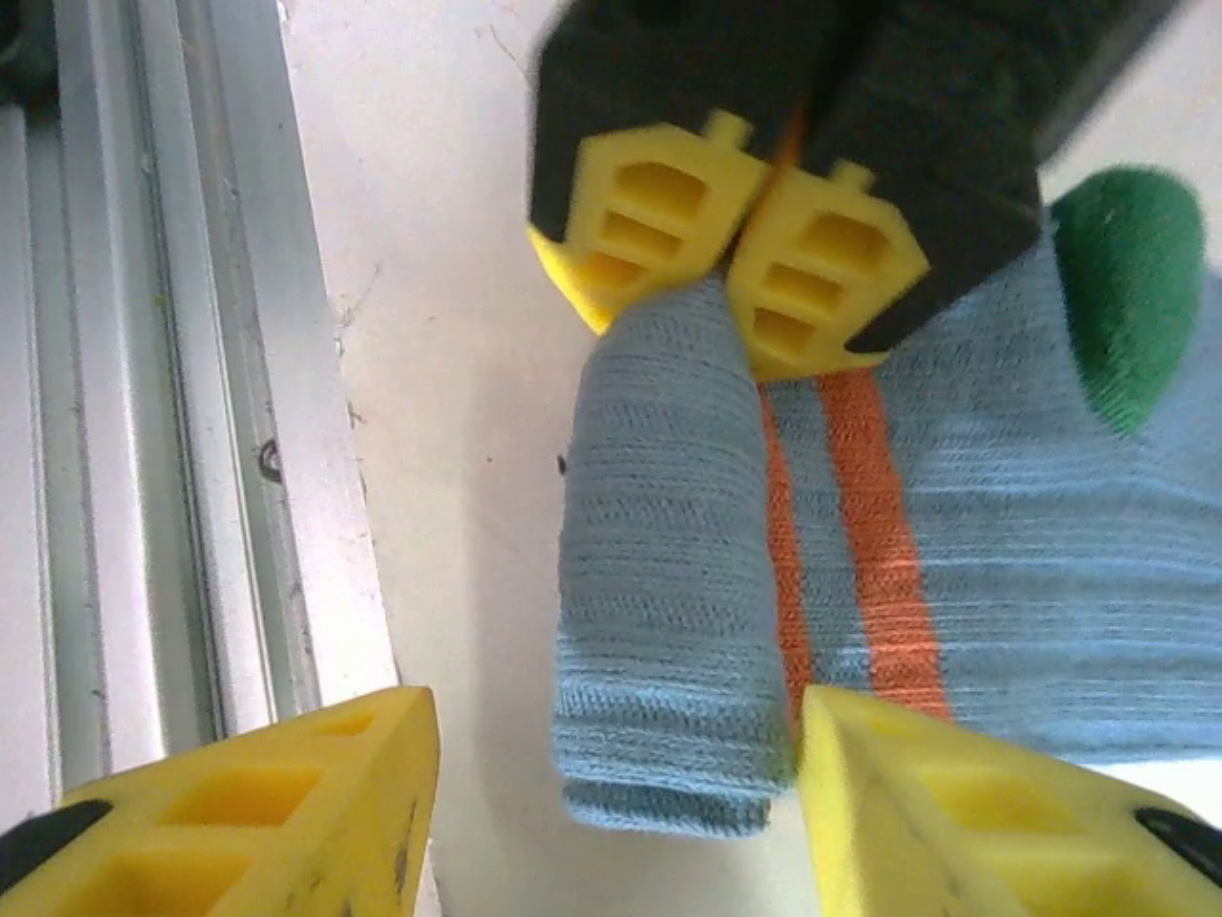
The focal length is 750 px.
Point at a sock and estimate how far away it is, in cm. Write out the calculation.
Location: (673, 726)
Endpoints: (635, 309), (679, 832)
Size in pixels = sqrt((679 - 635)**2 + (832 - 309)**2) = 525 px
Real size ~ 7.0 cm
Depth = focal length * real size / size in pixels = 750 * 7.0 / 525 = 10.0 cm
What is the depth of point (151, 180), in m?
0.166
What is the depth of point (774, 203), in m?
0.083
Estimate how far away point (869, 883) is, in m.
0.070
